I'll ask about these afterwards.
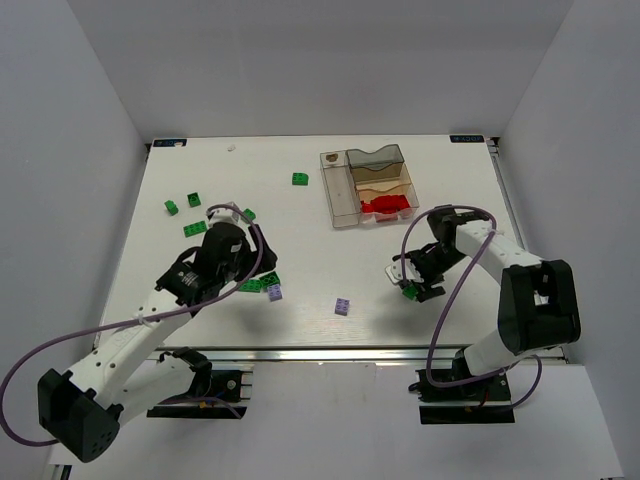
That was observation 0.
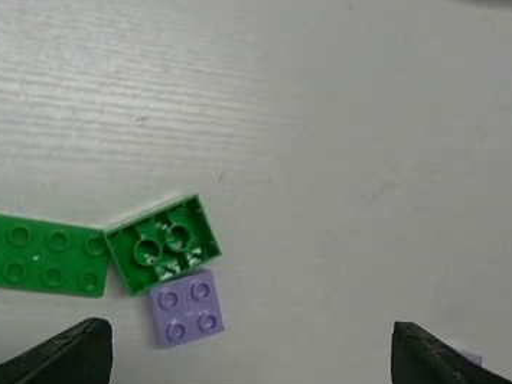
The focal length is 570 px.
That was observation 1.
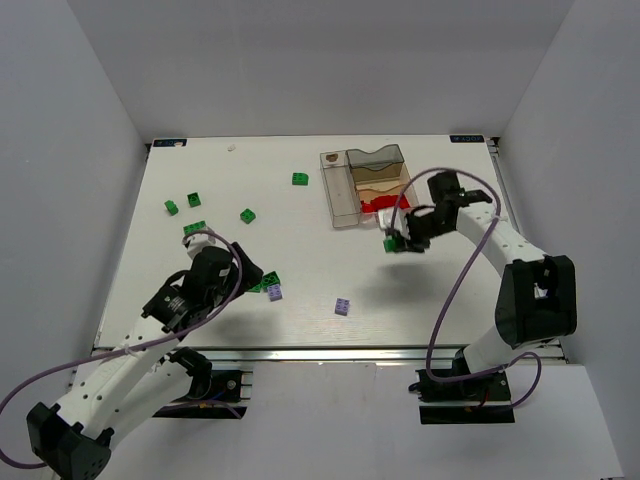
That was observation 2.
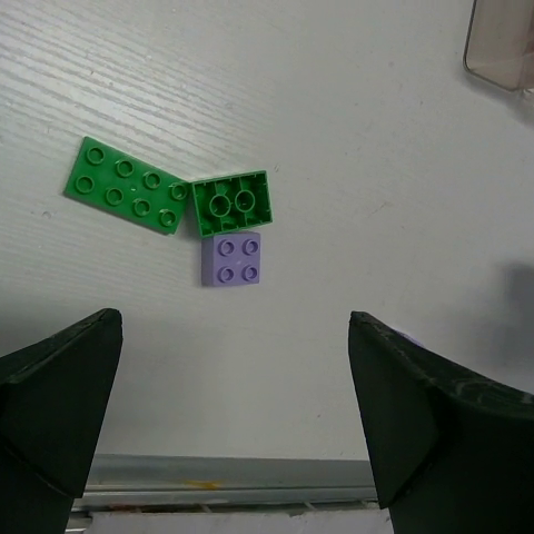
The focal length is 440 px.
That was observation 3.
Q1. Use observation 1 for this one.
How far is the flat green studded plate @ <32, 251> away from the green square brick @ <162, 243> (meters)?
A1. 0.058 metres

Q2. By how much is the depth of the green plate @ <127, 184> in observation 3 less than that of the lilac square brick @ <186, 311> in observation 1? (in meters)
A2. 0.036 metres

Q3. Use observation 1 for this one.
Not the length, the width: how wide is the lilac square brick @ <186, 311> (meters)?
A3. 0.033 metres

